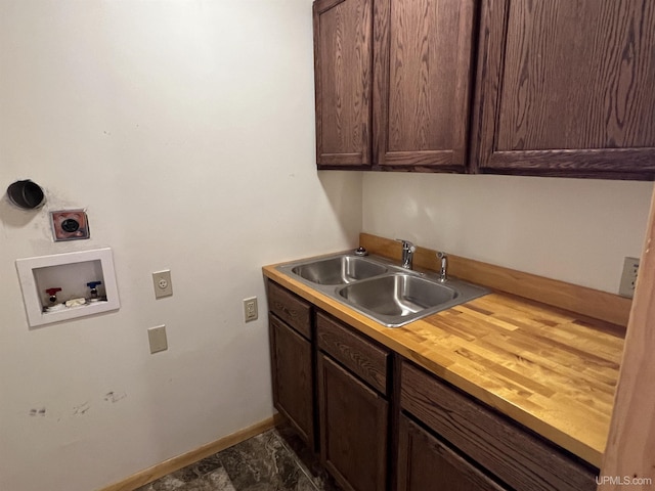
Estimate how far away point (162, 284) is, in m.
1.592
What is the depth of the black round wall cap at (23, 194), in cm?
126.6
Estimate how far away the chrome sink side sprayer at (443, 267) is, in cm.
160.8
